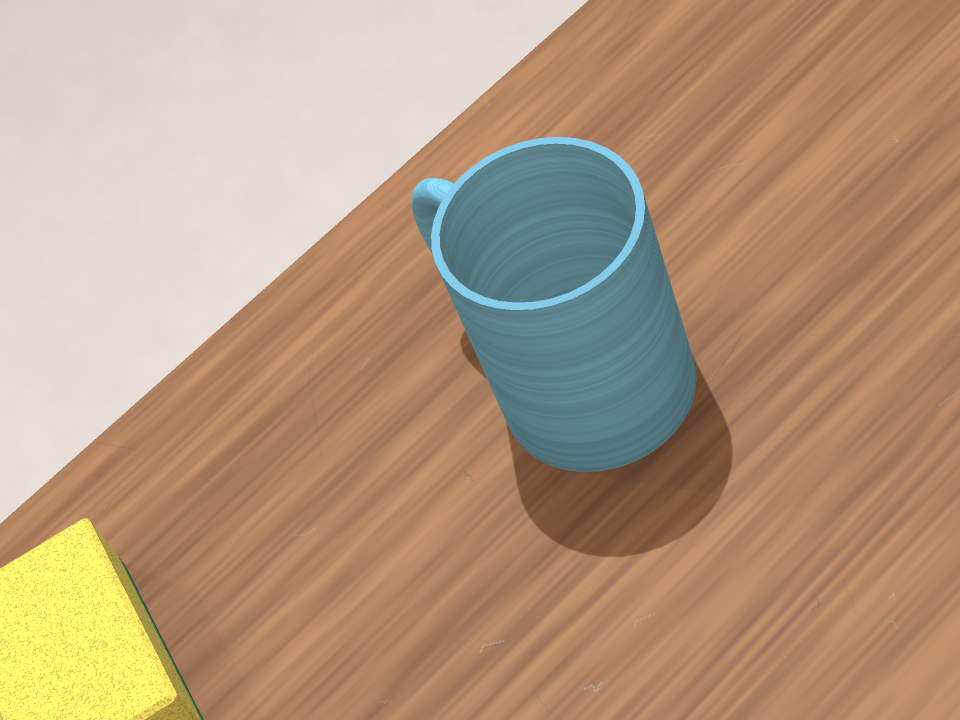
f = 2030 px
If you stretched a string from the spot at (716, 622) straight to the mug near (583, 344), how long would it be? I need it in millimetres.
distance from the spot at (716, 622) to the mug near (583, 344) is roughly 105 mm
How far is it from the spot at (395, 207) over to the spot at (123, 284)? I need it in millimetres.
The distance separating the spot at (395, 207) and the spot at (123, 284) is roughly 1179 mm.
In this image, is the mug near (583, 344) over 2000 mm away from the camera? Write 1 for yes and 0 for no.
0
